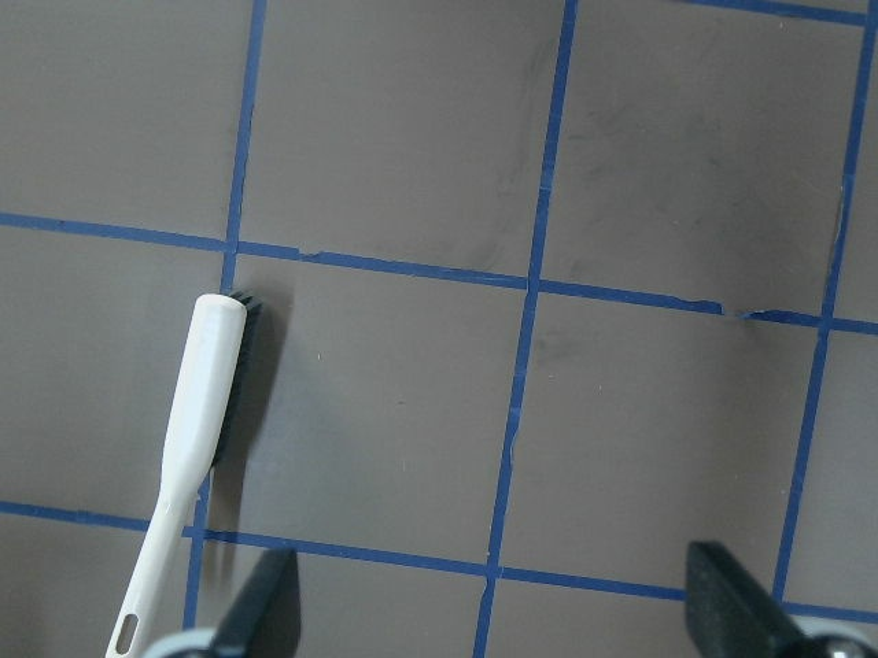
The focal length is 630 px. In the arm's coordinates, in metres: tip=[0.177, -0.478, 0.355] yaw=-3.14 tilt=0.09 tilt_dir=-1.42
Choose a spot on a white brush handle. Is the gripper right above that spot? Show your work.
White brush handle: at (206, 377)
Spot straight below the gripper: (464, 398)
Offset right in the picture: about -0.187 m
Offset up in the picture: about 0.024 m
Picture right, in the arm's axes = (cos(yaw), sin(yaw)) = (cos(-3.14), sin(-3.14)) = (-1.000, -0.002)
Picture up, in the arm's axes = (-sin(yaw), cos(yaw)) = (0.002, -1.000)
Move = offset right * picture right + offset up * picture up = -0.187 * (-1.000, -0.002) + 0.024 * (0.002, -1.000) = (0.187, -0.024) m
Goal = tip + move = (0.177, -0.478) + (0.187, -0.024) = (0.364, -0.502) m
Distance to move = sqrt(0.187^2 + (-0.024)^2) = 0.189 m
Lined up (within 0.02 m)? 0.189 >= 0.02, so no
